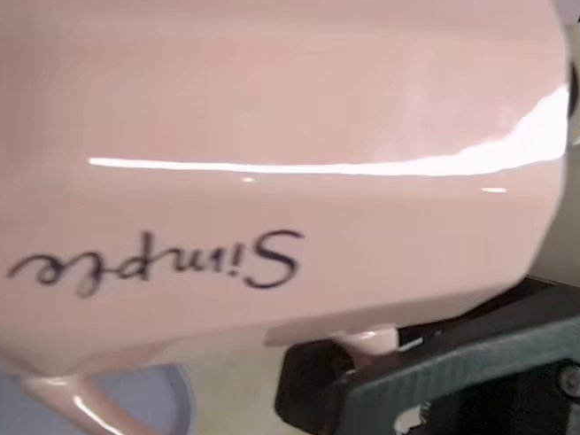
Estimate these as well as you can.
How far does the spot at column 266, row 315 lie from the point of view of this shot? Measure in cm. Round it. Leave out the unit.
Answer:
9
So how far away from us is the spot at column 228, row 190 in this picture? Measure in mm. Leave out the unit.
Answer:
75
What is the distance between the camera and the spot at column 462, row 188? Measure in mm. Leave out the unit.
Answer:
82
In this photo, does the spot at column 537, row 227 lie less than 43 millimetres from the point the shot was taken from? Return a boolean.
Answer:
False
